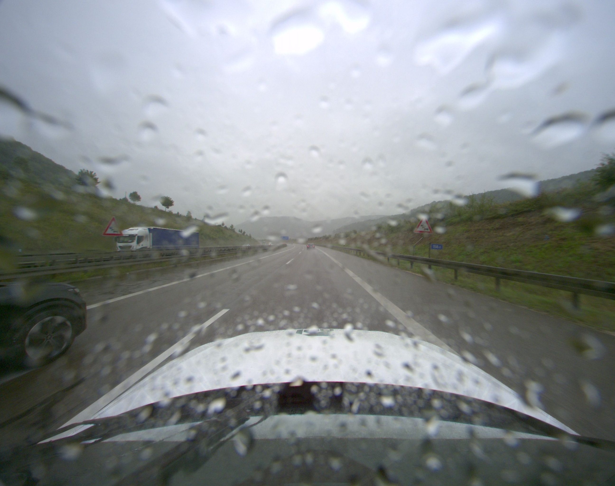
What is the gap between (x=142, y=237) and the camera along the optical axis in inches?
516

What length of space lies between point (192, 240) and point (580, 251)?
46.6m

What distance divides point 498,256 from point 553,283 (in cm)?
762

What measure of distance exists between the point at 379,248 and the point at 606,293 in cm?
2928

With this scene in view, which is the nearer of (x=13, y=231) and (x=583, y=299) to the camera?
(x=583, y=299)

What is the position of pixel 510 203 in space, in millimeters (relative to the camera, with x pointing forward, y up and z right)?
(16441, 2700, 14206)

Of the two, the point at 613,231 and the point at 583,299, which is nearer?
the point at 583,299

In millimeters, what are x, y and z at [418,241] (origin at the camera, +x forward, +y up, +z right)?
(11603, 25, 5358)

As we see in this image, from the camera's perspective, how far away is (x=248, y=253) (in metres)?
36.7

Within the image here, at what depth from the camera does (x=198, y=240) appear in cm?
4469

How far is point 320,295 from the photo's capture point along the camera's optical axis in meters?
6.62

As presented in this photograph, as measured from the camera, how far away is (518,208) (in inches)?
595

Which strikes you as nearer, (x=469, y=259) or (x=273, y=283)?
(x=273, y=283)

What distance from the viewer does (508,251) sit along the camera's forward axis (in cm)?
1154

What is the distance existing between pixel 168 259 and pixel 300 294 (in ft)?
46.0

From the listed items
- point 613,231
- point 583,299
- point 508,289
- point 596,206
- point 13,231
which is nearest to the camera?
point 583,299

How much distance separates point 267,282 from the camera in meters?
9.18

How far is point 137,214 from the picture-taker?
42.3ft

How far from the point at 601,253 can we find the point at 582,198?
551cm

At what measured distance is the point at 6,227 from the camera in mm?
28669

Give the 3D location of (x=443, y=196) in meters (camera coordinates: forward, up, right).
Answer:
(12.42, 2.41, 7.11)

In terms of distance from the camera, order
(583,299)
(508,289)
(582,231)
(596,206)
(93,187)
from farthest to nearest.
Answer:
(93,187) > (596,206) > (582,231) > (508,289) > (583,299)

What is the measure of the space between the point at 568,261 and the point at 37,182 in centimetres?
8180
